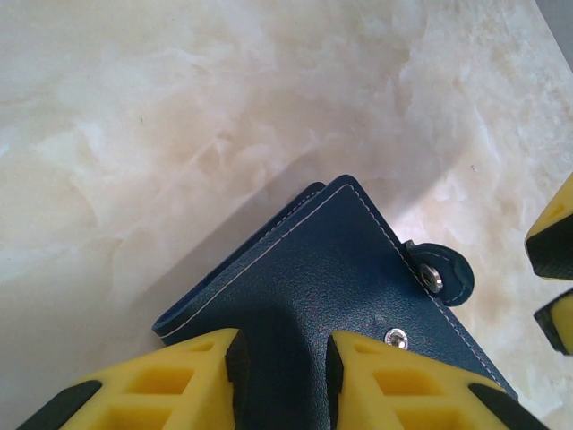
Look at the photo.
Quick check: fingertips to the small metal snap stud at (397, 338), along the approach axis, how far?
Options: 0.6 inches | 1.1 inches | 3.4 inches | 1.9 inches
0.6 inches
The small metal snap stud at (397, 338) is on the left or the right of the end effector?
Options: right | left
right
